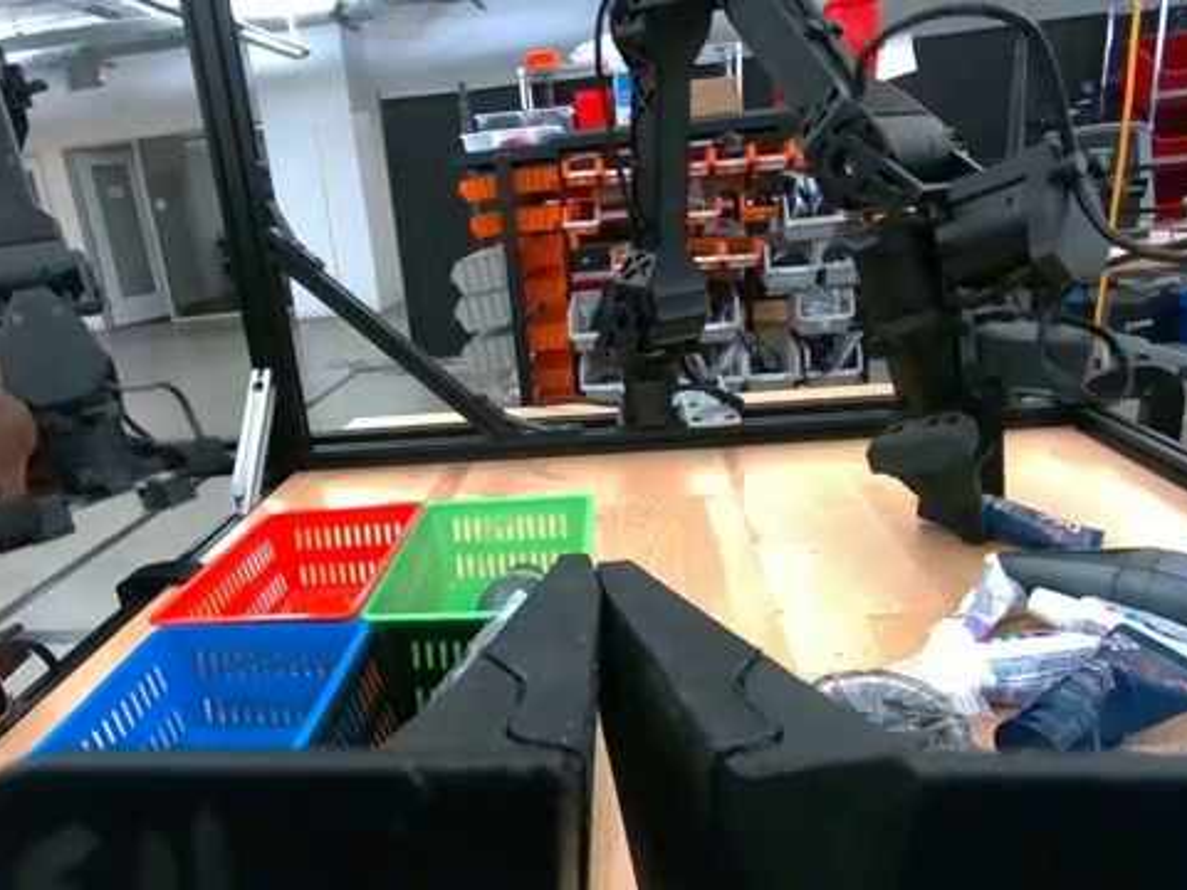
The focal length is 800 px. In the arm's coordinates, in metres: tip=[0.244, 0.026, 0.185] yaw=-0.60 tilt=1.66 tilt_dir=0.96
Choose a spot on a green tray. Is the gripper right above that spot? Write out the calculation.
Green tray: pixel (483, 535)
Going straight down, the gripper lands: below the image
Gap right in the image ~ -0.047 m
Gap up in the image ~ 0.389 m
Image right, in the arm's axes = (cos(yaw), sin(yaw)) = (cos(-0.60), sin(-0.60)) = (0.825, -0.565)
Image up, in the arm's axes = (-sin(yaw), cos(yaw)) = (0.565, 0.825)
Move = gap right * image right + gap up * image up = -0.047 * (0.825, -0.565) + 0.389 * (0.565, 0.825) = (0.181, 0.347) m
Target = tip + move = (0.244, 0.026) + (0.181, 0.347) = (0.425, 0.373) m
Distance to move = sqrt(0.181**2 + 0.347**2) = 0.391 m
Lined up (within 0.02 m)? 0.391 >= 0.02, so no
